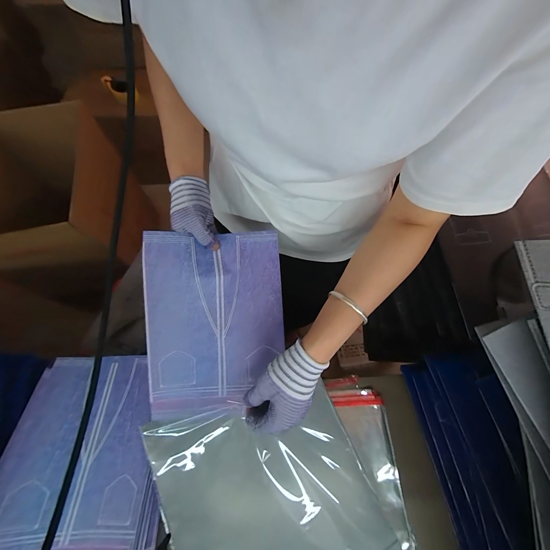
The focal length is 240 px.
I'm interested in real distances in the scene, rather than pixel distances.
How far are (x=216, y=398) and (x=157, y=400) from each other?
0.087m

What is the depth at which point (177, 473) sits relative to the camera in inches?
14.02

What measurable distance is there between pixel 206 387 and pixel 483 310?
465mm

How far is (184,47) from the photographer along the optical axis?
19.1 centimetres

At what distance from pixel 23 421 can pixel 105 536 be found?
0.748 ft

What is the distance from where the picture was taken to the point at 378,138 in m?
0.198

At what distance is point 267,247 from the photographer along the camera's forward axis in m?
0.382

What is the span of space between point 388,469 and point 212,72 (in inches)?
23.20

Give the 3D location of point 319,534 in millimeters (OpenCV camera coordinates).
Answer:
(62, 361, 334)

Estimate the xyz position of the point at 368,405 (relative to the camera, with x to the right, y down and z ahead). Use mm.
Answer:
(172, 239, 440)

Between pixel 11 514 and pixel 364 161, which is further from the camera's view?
pixel 11 514

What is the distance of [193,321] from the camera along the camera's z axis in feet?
1.221

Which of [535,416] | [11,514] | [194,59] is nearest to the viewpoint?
[194,59]

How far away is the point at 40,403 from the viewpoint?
41.8 centimetres

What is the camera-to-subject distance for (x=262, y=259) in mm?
381

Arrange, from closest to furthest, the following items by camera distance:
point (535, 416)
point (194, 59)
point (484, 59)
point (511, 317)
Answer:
point (484, 59) < point (194, 59) < point (535, 416) < point (511, 317)

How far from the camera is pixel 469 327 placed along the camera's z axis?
0.386 m

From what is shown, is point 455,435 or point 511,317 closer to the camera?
point 511,317

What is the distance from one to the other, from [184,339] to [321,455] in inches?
11.04

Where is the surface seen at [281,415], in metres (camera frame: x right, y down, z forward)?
(0.007, 0.163, 0.278)

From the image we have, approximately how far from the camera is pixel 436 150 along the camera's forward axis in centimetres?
21.3

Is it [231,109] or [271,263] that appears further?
[271,263]

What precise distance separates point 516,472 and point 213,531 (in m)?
0.400
